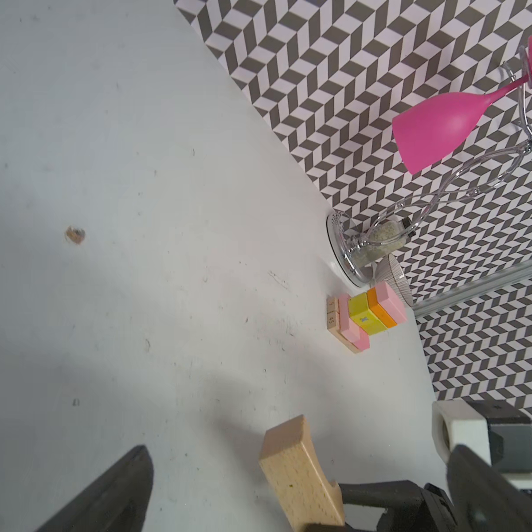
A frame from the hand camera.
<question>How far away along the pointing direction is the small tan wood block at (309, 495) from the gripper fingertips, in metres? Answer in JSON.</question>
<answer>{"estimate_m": 0.047}</answer>
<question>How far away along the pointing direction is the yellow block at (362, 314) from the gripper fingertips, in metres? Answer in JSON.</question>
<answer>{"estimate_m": 0.286}</answer>
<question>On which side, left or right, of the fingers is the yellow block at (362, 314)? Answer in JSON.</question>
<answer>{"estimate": "right"}</answer>
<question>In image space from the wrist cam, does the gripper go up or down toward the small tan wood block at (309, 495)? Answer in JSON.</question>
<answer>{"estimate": "down"}</answer>
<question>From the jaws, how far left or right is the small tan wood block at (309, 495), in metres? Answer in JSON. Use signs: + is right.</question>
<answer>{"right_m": 0.010}</answer>
